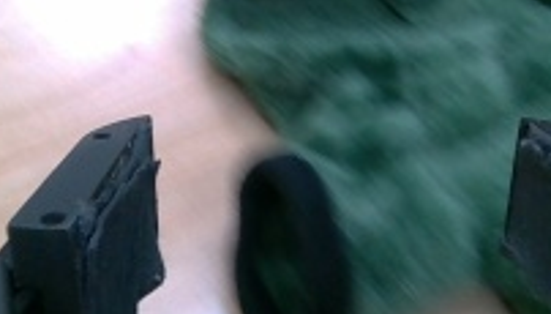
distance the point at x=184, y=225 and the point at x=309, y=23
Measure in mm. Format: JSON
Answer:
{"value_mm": 84}
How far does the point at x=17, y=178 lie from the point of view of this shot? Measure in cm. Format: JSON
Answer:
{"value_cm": 17.0}
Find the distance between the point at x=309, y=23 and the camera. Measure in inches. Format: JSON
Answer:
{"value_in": 8.1}
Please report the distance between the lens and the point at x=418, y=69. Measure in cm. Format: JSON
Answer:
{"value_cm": 19.8}
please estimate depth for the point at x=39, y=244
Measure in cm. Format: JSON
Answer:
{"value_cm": 6.8}
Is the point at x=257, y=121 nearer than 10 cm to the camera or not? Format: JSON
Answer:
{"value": false}
